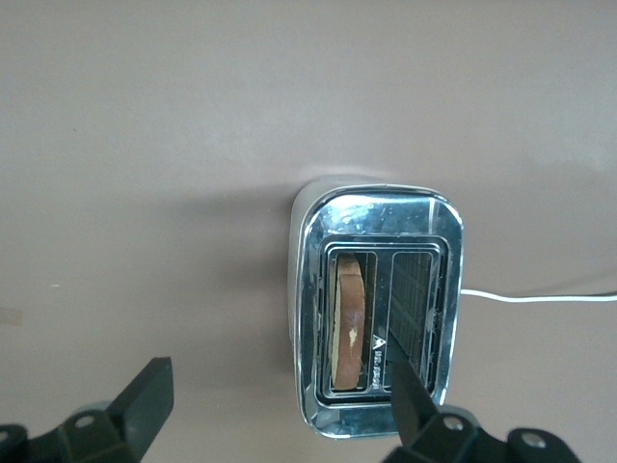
How far in front of the end effector tip, along its axis, is the bread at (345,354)? (Unit: m) Roughly is fine.

0.14

Does the end effector need a leftward or rightward shift to align with the bread?

right

